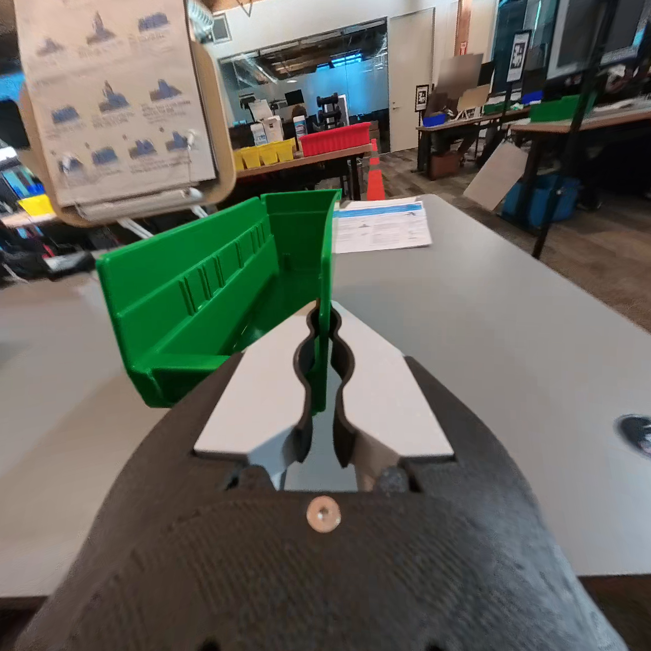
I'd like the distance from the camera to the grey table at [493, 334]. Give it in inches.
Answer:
10.6
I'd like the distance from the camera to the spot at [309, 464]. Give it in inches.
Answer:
7.7
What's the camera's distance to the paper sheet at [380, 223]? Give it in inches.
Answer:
23.1
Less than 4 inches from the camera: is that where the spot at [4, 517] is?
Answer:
no
